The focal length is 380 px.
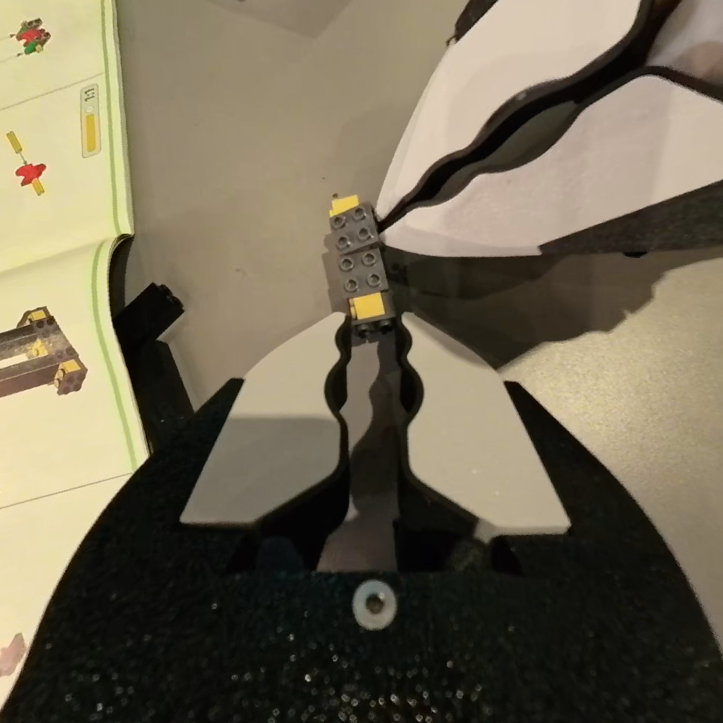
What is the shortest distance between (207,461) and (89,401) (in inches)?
4.20

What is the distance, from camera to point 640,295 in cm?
13.4

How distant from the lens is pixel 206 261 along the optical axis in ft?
0.55

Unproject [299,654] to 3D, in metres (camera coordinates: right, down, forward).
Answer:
(-0.007, 0.035, 0.047)

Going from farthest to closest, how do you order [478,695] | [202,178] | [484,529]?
[202,178]
[484,529]
[478,695]

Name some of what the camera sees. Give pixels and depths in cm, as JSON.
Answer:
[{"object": "open booklet", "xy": [19, 235], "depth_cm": 18.2}, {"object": "brick assembly", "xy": [358, 265], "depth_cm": 13.2}, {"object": "long brick", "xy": [155, 303], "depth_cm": 15.8}, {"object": "counter", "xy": [237, 187], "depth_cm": 17.2}]

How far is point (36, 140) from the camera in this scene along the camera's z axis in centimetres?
19.4

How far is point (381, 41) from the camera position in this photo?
0.18 m

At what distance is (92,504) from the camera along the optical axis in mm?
150

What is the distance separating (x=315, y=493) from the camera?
0.07m

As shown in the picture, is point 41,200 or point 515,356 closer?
point 515,356

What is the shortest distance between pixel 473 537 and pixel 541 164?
0.09 metres

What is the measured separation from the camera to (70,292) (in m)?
0.15

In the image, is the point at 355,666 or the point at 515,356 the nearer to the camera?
the point at 355,666

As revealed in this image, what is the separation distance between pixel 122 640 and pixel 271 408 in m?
0.04

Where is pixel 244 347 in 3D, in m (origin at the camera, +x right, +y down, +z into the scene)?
(-0.048, -0.006, 0.156)

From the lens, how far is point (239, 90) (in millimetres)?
184

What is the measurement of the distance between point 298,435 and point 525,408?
0.170ft
